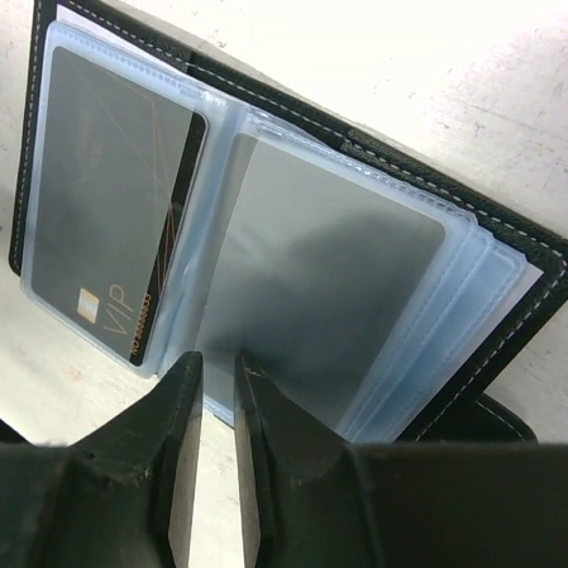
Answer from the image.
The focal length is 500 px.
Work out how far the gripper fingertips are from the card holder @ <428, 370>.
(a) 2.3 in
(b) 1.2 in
(a)

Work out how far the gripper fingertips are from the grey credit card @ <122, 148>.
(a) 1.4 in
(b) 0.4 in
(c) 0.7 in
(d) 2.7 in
(d)

